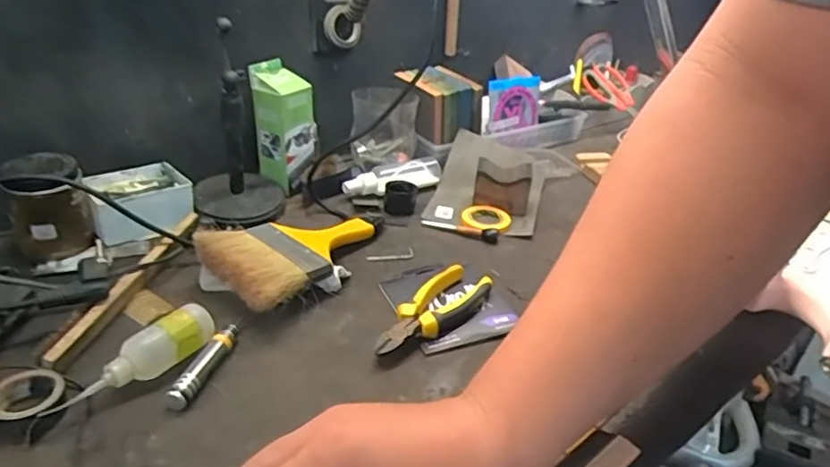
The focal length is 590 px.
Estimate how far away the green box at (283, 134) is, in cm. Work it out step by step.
Edges: (276, 57), (291, 193)
Real span parallel to the image plane ≈ 17.3 cm
Span in pixels = sqrt((291 - 276)^2 + (193 - 57)^2) = 137 px
Depth = focal length * real span / span in pixels = 590 * 17.3 / 137 = 74.5 cm
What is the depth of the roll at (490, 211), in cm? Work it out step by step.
Edges: (460, 215), (512, 220)
Real span parallel to the image plane ≈ 6.5 cm
Span in pixels = sqrt((512 - 460)^2 + (220 - 215)^2) = 52 px
Depth = focal length * real span / span in pixels = 590 * 6.5 / 52 = 73.8 cm
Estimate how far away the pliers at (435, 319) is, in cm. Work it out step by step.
Edges: (385, 354), (484, 275)
Real span parallel to the image plane ≈ 11.9 cm
Span in pixels = sqrt((484 - 385)^2 + (354 - 275)^2) = 127 px
Depth = focal length * real span / span in pixels = 590 * 11.9 / 127 = 55.3 cm
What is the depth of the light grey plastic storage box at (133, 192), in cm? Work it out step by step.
Edges: (93, 211), (193, 191)
Real span parallel to the image plane ≈ 11.4 cm
Span in pixels = sqrt((193 - 93)^2 + (211 - 191)^2) = 102 px
Depth = focal length * real span / span in pixels = 590 * 11.4 / 102 = 65.9 cm
